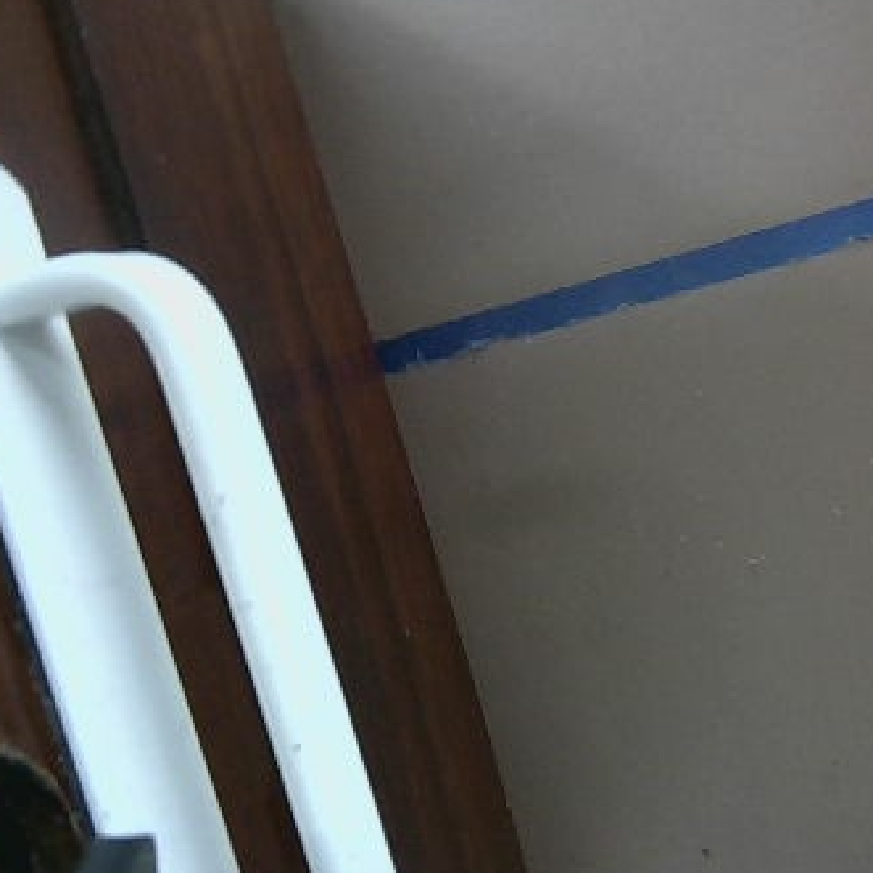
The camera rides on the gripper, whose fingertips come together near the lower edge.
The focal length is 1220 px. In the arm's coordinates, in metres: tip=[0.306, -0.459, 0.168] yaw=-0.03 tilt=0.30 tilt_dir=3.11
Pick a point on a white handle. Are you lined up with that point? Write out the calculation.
White handle: at (154, 644)
Where the gripper would land: (670, 570)
Error right in the picture ≈ -0.063 m
Error up in the picture ≈ 0.020 m (measured parallel to the ground, though from here the point appears below the landing spot)
Picture right, in the arm's axes = (cos(yaw), sin(yaw)) = (cos(-0.03), sin(-0.03)) = (1.000, -0.030)
Picture up, in the arm's axes = (-sin(yaw), cos(yaw)) = (0.030, 1.000)
Move = error right × picture right + error up × picture up = -0.063 × (1.000, -0.030) + 0.020 × (0.030, 1.000) = (-0.062, 0.022) m
Goal = tip + move = (0.306, -0.459) + (-0.062, 0.022) = (0.244, -0.437) m
Distance to move = √((-0.062)² + 0.022²) = 0.066 m
Lined up (within 0.02 m)? 0.066 ≥ 0.02, so no
